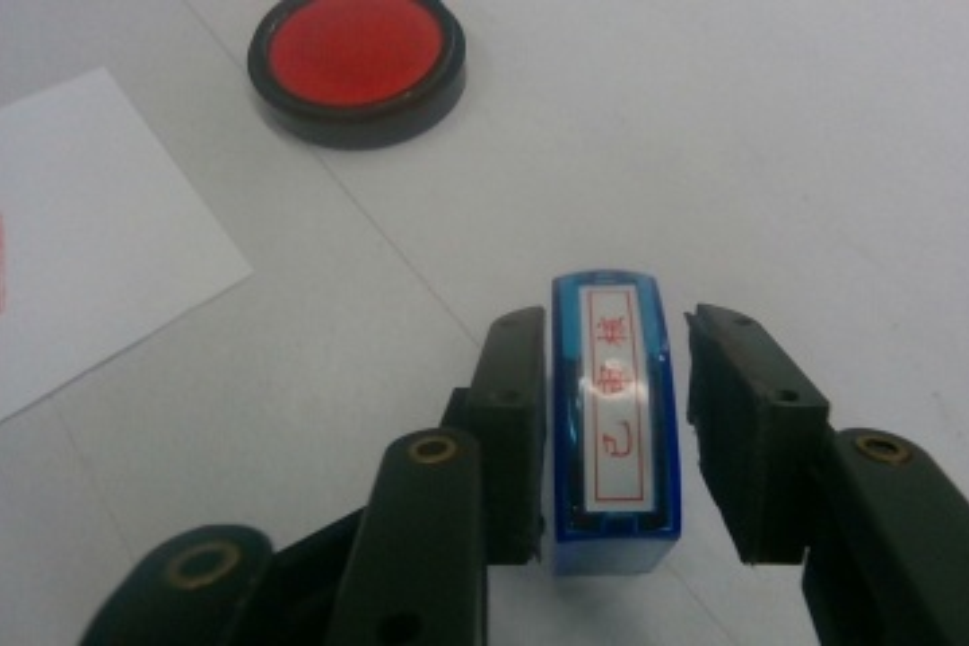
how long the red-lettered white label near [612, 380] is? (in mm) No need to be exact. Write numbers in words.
Thirty-two millimetres.

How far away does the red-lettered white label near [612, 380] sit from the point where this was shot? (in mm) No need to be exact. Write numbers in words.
Eighty-four millimetres.

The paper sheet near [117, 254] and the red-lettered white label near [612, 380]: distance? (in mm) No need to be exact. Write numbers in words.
One hundred fifty-eight millimetres.

